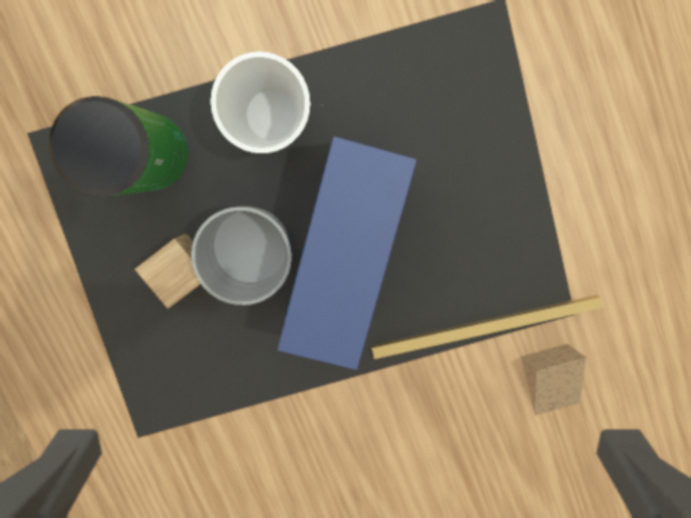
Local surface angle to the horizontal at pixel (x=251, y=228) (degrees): 0
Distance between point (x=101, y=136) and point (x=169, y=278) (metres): 0.14
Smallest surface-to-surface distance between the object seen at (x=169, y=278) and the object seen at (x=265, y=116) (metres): 0.10
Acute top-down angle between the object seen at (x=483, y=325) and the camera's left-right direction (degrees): 12
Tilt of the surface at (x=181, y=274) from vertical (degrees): 90
